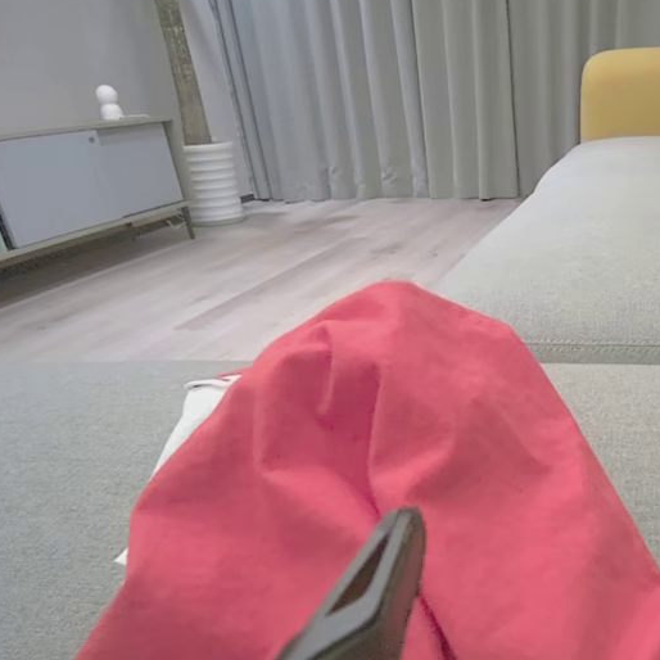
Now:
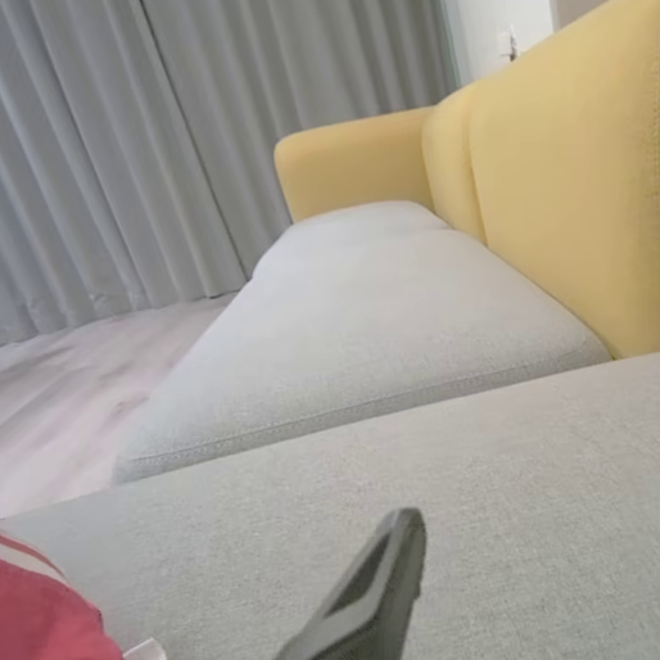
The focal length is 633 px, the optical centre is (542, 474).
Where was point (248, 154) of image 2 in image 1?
[556, 67]
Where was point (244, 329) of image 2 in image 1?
[535, 236]
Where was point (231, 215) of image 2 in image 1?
[524, 124]
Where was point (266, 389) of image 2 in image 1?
[553, 304]
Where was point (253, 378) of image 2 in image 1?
[542, 288]
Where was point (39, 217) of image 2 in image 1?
[359, 91]
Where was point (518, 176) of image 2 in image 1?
out of view
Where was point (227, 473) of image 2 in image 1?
hidden
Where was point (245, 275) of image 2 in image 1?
[521, 185]
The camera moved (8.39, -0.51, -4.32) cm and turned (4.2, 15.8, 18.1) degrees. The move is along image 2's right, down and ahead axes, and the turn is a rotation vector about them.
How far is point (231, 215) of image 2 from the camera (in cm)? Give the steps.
Same point in image 1: (524, 124)
Lens distortion: small
Corrected for the turn = (524, 124) rotated by (-4.2, -15.8, -18.1) degrees = (243, 211)
Shift in x = 243 - 231 = 12 px
Pixels from centre = 243 - 542 = -299 px
Depth = (focal length × move right - pixels from centre × move ahead) / shift = (633 × 8.39 - (-299) × (-4.32)) / 12 = (5310.87 - 1291.68) / 12 = 4019.19 / 12 = 334.9 cm
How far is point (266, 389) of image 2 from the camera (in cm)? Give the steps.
Same point in image 1: (553, 304)
Lens distortion: small
Corrected for the turn = (553, 304) rotated by (-4.2, -15.8, -18.1) degrees = (330, 379)
Shift in x = 330 - 266 = 64 px
Pixels from centre = 330 - 542 = -212 px
Depth = (focal length × move right - pixels from centre × move ahead) / shift = (633 × 8.39 - (-212) × (-4.32)) / 64 = (5310.87 - 915.84) / 64 = 4395.03 / 64 = 68.7 cm
